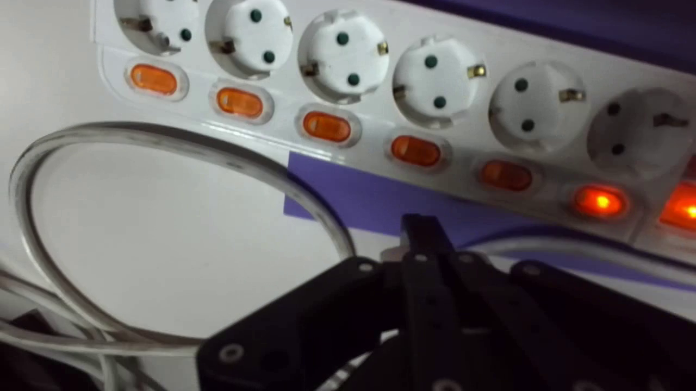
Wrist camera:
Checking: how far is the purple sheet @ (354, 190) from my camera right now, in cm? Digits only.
23
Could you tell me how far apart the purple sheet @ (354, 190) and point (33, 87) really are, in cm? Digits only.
20
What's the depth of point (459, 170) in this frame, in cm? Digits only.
18
